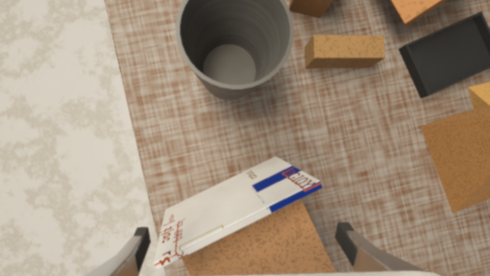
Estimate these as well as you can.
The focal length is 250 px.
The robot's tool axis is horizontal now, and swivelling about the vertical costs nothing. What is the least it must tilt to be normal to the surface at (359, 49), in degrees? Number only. 90
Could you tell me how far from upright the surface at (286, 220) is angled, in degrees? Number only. 90
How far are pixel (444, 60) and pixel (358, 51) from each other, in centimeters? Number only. 11.4
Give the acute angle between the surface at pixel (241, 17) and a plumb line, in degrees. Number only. 9
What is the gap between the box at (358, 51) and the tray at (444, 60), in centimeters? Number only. 3.4
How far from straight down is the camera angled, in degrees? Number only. 9
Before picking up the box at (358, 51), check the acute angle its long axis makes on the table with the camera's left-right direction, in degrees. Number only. 2
